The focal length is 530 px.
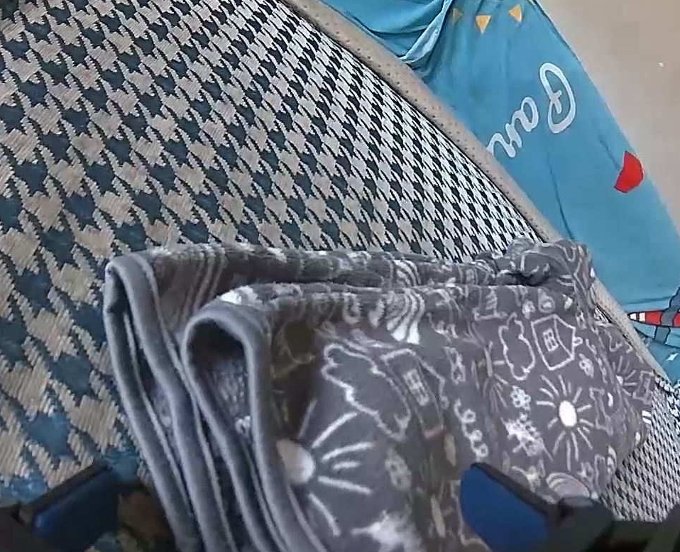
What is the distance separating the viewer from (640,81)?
637mm

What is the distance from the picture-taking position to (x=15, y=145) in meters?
0.177

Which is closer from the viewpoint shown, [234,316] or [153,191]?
[234,316]

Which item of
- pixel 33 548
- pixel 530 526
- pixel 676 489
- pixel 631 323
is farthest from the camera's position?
pixel 631 323

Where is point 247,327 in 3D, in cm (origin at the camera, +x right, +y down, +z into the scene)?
(-2.7, 1.5, 15.3)

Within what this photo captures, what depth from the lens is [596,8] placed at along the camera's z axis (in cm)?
56.9

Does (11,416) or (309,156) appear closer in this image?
(11,416)

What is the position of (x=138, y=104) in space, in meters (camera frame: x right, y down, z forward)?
(-0.098, -0.089, 0.243)

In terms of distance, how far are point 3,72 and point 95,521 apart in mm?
196

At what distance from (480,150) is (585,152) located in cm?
15.9

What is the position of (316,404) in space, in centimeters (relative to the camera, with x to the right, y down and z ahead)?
(-0.8, 4.4, 17.8)

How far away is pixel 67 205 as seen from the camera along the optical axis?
184mm

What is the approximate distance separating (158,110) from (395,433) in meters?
0.194

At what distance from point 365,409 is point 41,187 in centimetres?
14.8

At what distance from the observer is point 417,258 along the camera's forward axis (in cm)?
34.1

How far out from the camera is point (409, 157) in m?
0.430

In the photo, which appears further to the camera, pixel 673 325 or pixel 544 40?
pixel 673 325

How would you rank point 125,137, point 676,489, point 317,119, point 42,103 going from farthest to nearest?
point 676,489 → point 317,119 → point 125,137 → point 42,103

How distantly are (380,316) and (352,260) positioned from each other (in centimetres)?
4.1

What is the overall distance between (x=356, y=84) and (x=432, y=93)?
126 millimetres

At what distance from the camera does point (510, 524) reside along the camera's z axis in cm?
10.6

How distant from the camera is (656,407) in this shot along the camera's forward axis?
718mm

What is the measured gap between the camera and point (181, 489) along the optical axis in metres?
0.143
